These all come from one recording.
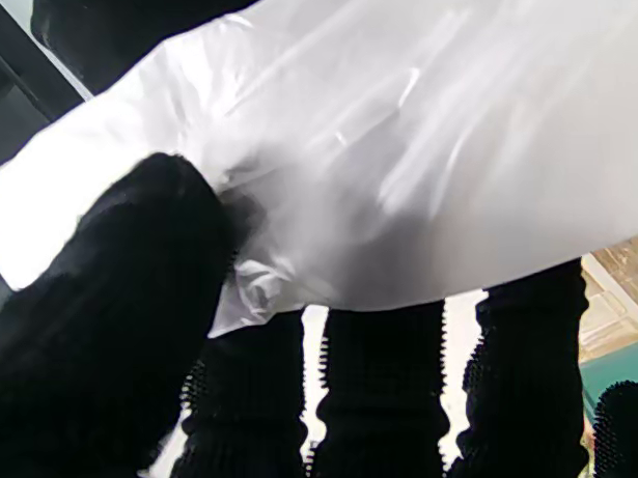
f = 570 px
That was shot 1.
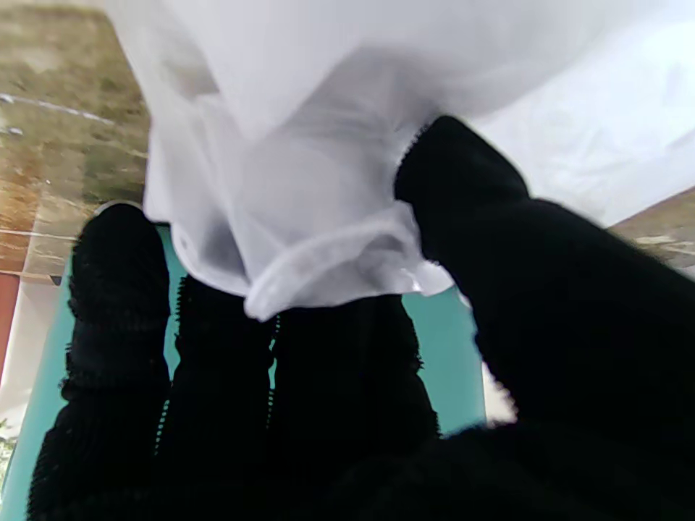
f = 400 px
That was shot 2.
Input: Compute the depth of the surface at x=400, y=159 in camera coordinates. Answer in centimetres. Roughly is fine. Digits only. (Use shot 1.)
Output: 10
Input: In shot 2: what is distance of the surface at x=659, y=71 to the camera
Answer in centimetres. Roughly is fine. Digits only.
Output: 8
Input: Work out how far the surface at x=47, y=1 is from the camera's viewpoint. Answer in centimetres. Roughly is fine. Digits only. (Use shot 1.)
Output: 18
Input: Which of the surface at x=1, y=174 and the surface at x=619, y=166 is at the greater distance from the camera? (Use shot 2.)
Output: surface at x=1, y=174
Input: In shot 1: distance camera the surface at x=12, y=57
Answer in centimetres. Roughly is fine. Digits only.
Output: 392
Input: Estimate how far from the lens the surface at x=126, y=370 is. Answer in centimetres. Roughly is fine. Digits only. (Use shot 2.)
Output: 9
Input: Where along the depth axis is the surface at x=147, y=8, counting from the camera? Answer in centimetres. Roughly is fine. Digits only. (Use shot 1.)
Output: 19
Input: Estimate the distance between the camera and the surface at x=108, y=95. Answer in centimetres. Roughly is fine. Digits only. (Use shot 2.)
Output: 8
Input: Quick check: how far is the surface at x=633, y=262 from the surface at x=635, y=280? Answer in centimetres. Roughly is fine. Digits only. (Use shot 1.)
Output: 3
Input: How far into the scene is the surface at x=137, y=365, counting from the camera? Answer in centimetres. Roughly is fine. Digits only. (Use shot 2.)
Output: 9
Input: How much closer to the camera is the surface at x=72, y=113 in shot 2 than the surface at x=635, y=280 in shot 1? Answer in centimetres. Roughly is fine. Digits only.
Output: 55
